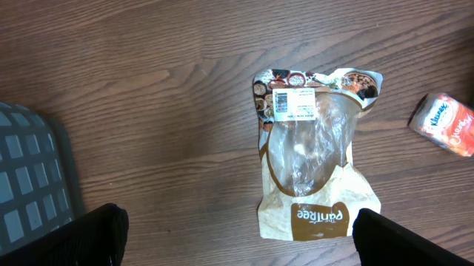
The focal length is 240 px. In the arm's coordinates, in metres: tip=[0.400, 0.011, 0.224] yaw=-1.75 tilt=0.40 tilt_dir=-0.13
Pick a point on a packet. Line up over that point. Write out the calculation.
Packet: at (312, 104)
Going straight down, the gripper lands at: (239, 149)
Error right in the picture ≈ 0.083 m
Error up in the picture ≈ 0.058 m
Picture right, in the arm's axes = (cos(yaw), sin(yaw)) = (cos(-1.75), sin(-1.75)) = (-0.178, -0.984)
Picture up, in the arm's axes = (-sin(yaw), cos(yaw)) = (0.984, -0.178)
Move = error right * picture right + error up * picture up = 0.083 * (-0.178, -0.984) + 0.058 * (0.984, -0.178) = (0.042, -0.092) m
Goal = tip + move = (0.400, 0.011) + (0.042, -0.092) = (0.442, -0.081) m
Length of the move = sqrt(0.042^2 + (-0.092)^2) = 0.101 m
Lined up already (within 0.02 m)? 0.101 >= 0.02, so no
